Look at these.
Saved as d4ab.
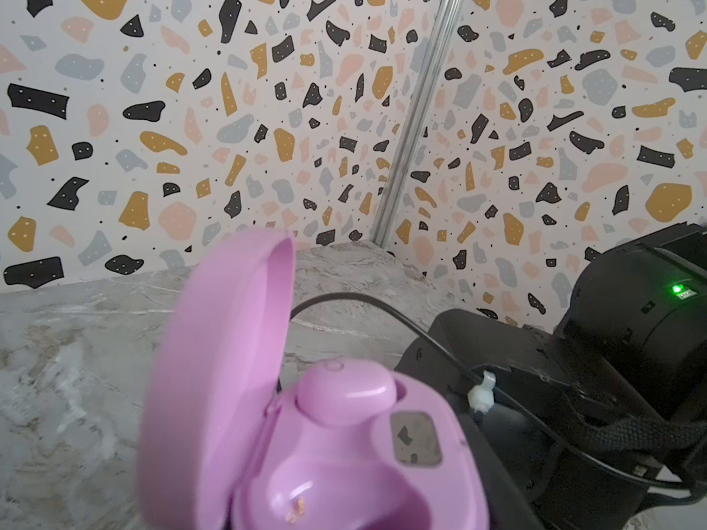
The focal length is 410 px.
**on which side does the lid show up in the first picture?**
Left.

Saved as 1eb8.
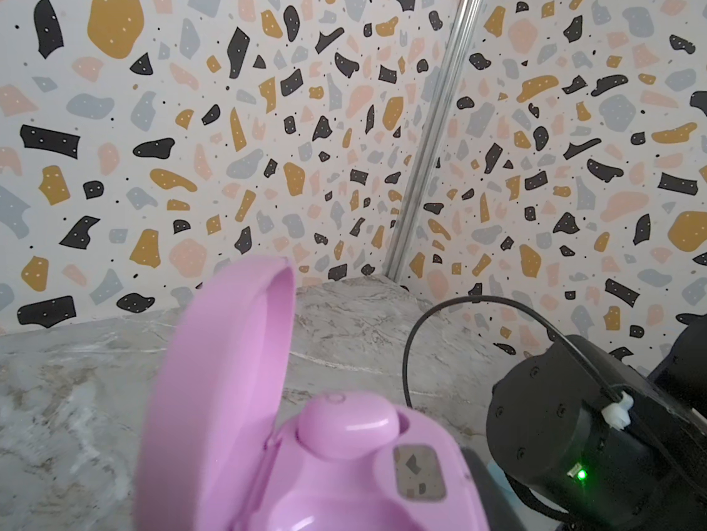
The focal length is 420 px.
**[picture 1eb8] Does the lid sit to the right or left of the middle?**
Left.

